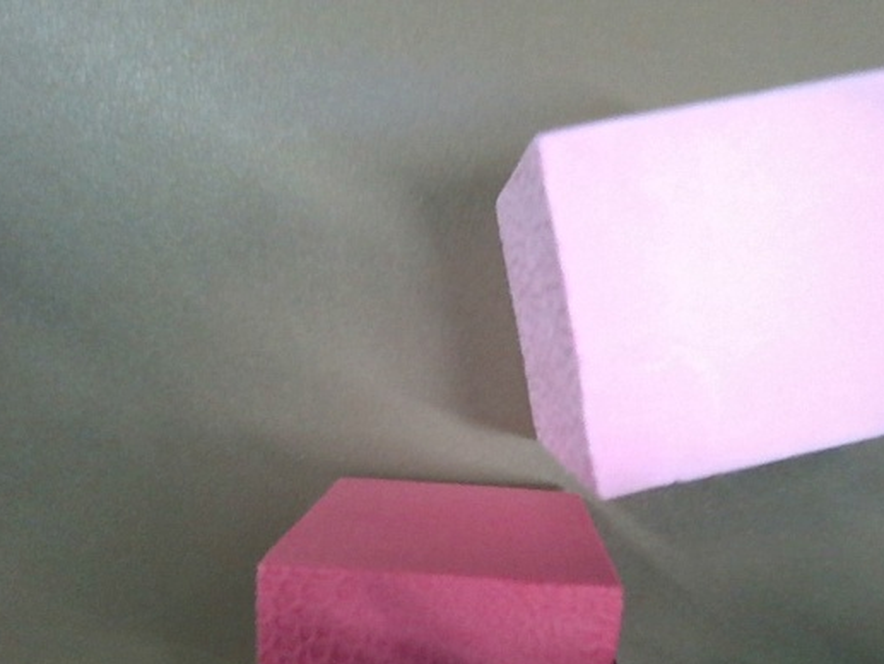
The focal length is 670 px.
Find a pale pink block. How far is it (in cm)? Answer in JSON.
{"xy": [717, 269], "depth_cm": 10.4}
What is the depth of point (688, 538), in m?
0.17
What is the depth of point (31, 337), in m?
0.15
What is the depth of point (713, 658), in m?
0.18
